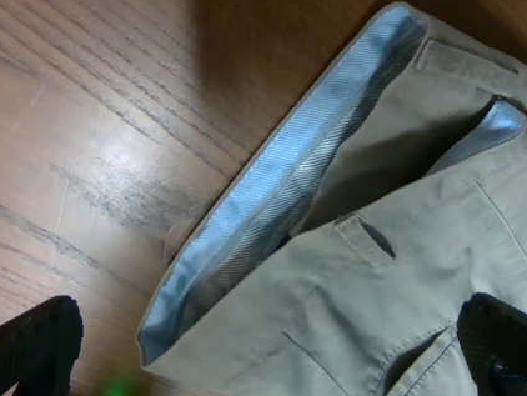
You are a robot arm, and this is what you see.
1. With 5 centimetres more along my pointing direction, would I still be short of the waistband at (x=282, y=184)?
Yes.
